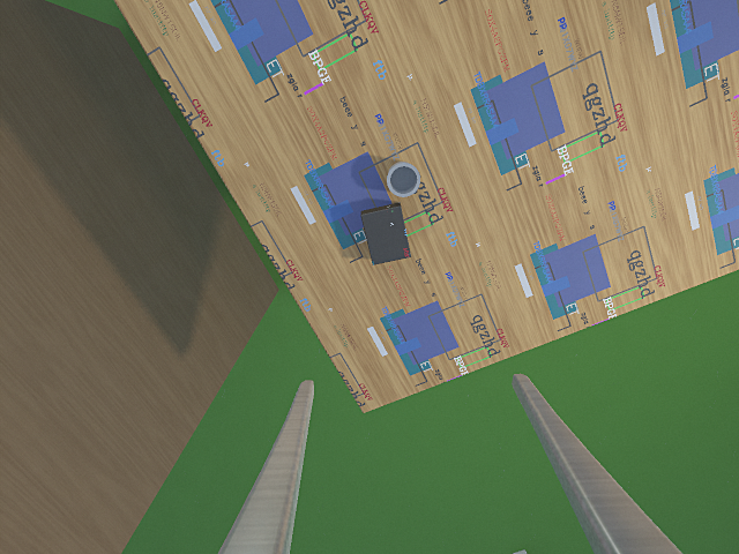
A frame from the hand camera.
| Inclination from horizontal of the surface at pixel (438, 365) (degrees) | 0 deg |
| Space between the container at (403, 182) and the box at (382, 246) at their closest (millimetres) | 9 mm |
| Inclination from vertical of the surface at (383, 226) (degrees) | 90 deg |
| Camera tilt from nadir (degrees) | 21 deg |
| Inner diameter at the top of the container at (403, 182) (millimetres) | 26 mm |
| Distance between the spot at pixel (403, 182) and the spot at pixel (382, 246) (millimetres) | 67 mm |
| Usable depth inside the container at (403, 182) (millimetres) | 17 mm |
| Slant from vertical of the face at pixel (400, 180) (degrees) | 89 deg |
